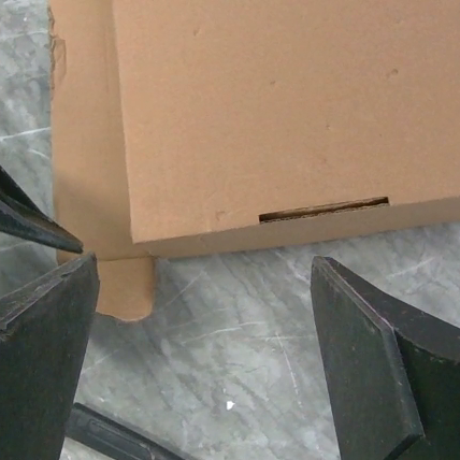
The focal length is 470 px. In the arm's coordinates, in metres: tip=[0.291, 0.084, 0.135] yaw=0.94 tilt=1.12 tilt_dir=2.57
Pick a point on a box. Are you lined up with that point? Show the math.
Box: pixel (275, 110)
Where the gripper would land if lowered straight down: (237, 296)
Error right in the picture: about 0.025 m
Error up in the picture: about 0.086 m
Picture right, in the arm's axes = (cos(yaw), sin(yaw)) = (cos(0.94), sin(0.94)) = (0.590, 0.808)
Picture up, in the arm's axes = (-sin(yaw), cos(yaw)) = (-0.808, 0.590)
Move = error right * picture right + error up * picture up = 0.025 * (0.590, 0.808) + 0.086 * (-0.808, 0.590) = (-0.055, 0.071) m
Target = tip + move = (0.291, 0.084) + (-0.055, 0.071) = (0.236, 0.155) m
Distance to move = sqrt((-0.055)^2 + 0.071^2) = 0.090 m
Lined up (within 0.02 m)? 0.090 >= 0.02, so no
